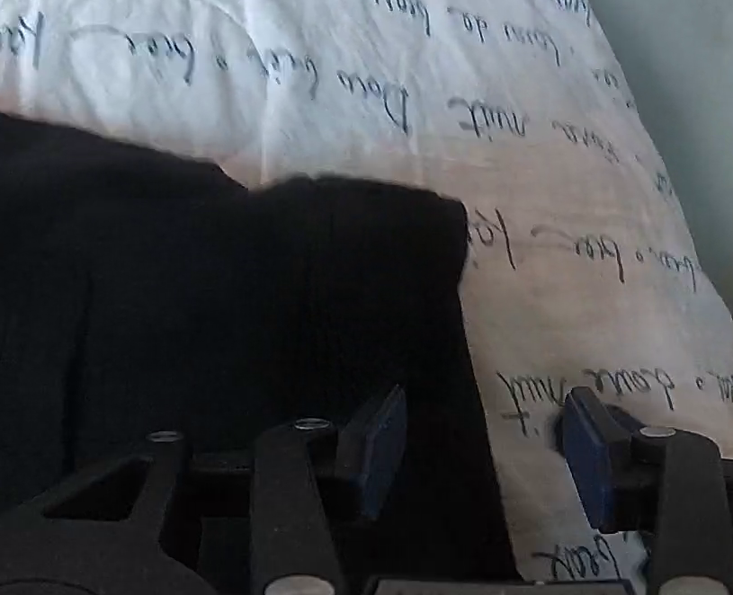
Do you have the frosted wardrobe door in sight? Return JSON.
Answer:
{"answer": false}
Do you have the black pants in sight? Return JSON.
Answer:
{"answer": true}
